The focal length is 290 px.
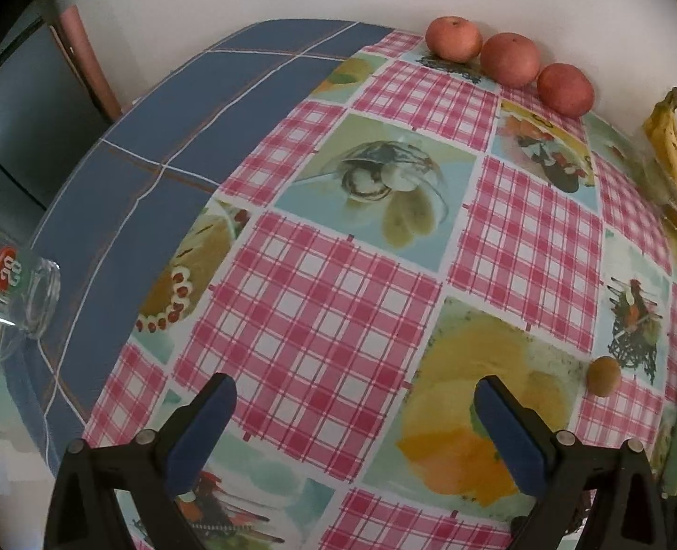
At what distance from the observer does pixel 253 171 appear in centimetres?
20.2

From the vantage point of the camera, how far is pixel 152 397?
0.140 m

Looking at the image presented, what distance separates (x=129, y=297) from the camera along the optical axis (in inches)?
6.61

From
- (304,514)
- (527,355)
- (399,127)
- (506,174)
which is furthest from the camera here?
(399,127)

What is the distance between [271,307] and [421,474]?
0.406ft

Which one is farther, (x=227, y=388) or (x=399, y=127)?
(x=399, y=127)

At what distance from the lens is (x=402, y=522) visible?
108 millimetres

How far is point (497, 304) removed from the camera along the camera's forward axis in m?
0.153

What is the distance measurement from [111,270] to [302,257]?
0.527 ft

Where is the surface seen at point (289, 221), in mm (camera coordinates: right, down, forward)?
(-32, -34, 181)

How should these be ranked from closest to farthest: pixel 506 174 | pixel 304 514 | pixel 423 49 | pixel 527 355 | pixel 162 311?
pixel 304 514
pixel 527 355
pixel 162 311
pixel 506 174
pixel 423 49

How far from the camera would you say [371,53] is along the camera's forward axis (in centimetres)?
26.9

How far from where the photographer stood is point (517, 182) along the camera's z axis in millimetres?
187

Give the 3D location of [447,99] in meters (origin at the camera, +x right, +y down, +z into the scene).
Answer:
(0.101, -0.170, 0.226)

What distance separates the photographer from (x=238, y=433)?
133mm

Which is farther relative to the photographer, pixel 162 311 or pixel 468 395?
pixel 162 311

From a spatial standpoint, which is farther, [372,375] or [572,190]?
[572,190]

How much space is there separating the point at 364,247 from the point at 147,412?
17.3 cm

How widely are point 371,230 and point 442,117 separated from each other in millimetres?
137

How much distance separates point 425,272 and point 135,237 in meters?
0.216

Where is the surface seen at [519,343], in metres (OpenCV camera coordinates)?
(0.107, 0.040, 0.143)

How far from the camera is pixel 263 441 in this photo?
0.430 ft

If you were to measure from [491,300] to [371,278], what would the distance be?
73 mm
